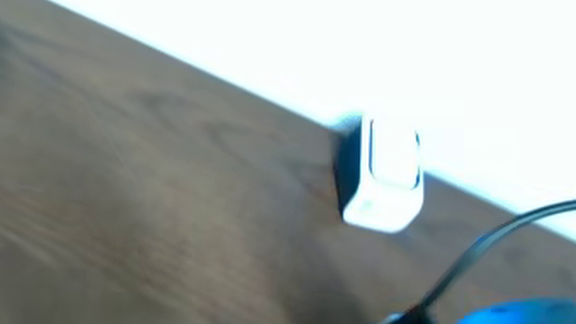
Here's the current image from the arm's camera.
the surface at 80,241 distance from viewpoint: 19.8 inches
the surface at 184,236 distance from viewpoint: 22.2 inches
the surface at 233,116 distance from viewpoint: 27.9 inches
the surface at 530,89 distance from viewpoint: 28.5 inches
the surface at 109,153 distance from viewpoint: 22.8 inches
